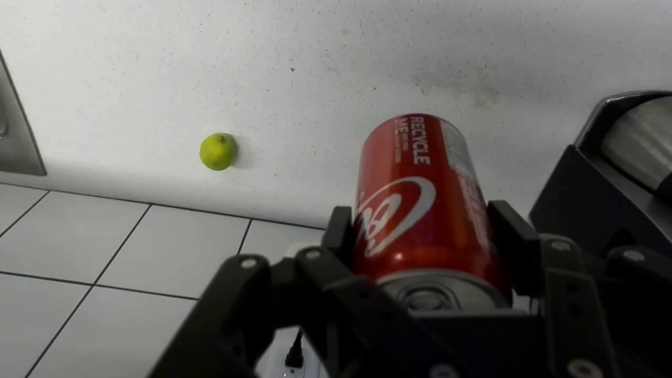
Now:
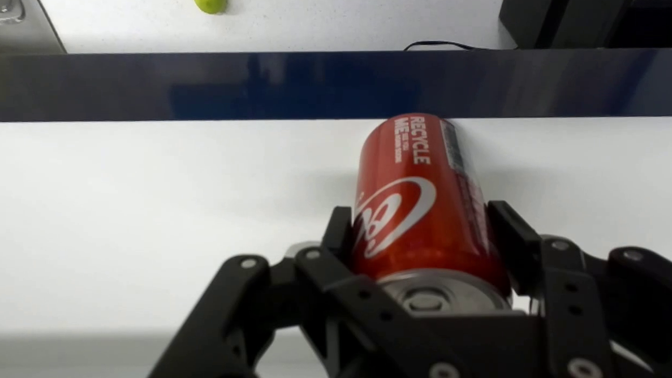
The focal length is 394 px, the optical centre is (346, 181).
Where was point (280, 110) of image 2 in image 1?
out of view
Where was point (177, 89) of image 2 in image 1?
out of view
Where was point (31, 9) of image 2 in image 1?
[17, 130]
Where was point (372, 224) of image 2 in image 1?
moved
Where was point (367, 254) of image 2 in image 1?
moved
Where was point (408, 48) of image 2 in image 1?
hidden
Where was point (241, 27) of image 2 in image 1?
[247, 180]
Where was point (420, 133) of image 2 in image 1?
moved
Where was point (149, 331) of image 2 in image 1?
out of view
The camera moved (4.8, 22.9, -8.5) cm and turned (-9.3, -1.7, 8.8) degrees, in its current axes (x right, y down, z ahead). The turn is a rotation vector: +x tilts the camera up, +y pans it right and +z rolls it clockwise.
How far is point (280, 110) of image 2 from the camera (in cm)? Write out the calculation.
Match in image 1: out of view, so can't triangulate
Depth ≈ 20.5 cm
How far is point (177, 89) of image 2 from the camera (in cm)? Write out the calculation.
Match in image 1: out of view, so can't triangulate
Depth ≈ 22.1 cm
